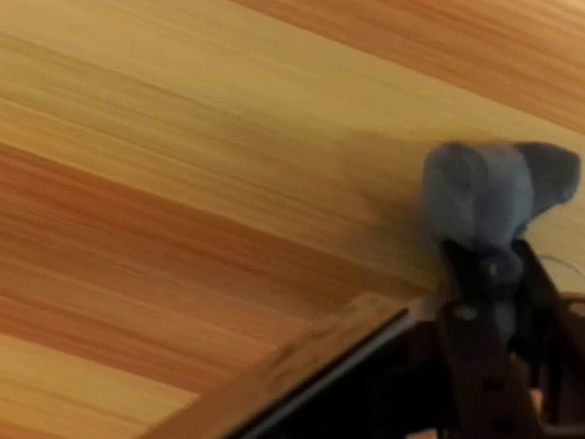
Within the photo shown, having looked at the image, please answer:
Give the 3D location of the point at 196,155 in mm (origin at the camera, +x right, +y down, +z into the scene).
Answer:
(-29, -20, 203)

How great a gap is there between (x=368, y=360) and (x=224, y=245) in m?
0.11

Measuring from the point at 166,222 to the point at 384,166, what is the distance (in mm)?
71

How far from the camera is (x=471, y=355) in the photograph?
0.10 m

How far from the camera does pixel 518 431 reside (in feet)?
0.27

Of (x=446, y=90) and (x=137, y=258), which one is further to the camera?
(x=137, y=258)

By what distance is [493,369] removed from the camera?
97 millimetres

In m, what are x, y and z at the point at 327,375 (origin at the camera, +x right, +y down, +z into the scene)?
(0.006, 0.026, 0.106)

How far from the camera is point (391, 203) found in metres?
0.20

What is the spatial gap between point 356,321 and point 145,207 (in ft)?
0.35

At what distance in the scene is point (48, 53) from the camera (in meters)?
0.20

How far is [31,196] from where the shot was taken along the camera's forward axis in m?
0.21

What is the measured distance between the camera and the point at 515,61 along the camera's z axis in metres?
0.18

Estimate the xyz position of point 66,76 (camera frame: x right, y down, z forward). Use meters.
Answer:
(-0.065, -0.042, 0.202)

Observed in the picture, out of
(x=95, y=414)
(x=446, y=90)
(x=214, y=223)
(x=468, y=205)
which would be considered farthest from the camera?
(x=95, y=414)

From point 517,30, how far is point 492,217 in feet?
0.19

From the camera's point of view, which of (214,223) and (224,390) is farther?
(214,223)

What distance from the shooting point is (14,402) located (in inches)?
9.35

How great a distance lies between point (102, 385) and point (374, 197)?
11.4cm

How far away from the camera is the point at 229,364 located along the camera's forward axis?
22.2 centimetres

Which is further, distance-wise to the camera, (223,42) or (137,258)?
(137,258)

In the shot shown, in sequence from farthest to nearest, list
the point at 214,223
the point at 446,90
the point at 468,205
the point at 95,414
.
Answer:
the point at 95,414
the point at 214,223
the point at 446,90
the point at 468,205

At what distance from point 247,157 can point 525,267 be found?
93mm
